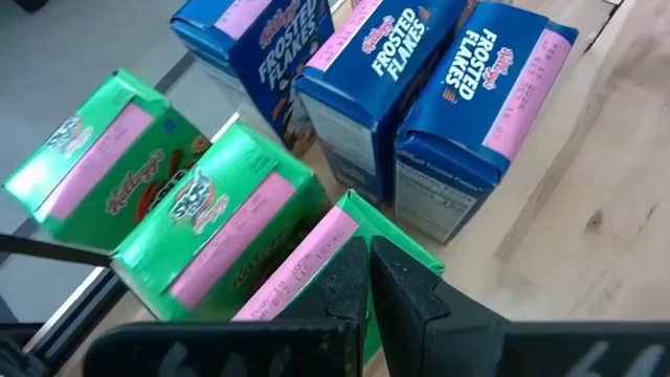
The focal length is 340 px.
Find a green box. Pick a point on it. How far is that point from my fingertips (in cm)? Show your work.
Where the fingertips would meet: pixel (369, 250), depth: about 11.0 cm
Green box: pixel (196, 257), depth: about 11.7 cm
Forward = object depth - fingertip depth = 11.7 - 11.0 = 0.7 cm
Right of the fingertips: about -5.9 cm
Down from the fingertips: about 0.4 cm
Straight-line distance = sqrt(forward^2 + right^2 + down^2) = sqrt(0.7^2 + (-5.9)^2 + 0.4^2) = 6.0 cm
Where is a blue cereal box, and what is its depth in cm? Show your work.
Location: (475, 109)
Edges: (425, 88), (521, 143)
Size in pixels = sqrt((521 - 425)^2 + (143 - 88)^2) = 111 px
True size: about 3.8 cm
Distance from the camera = focal length * true size / size in pixels = 340 * 3.8 / 111 = 11.6 cm
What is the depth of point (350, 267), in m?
0.081
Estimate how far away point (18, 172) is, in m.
0.142
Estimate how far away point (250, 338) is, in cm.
3.5
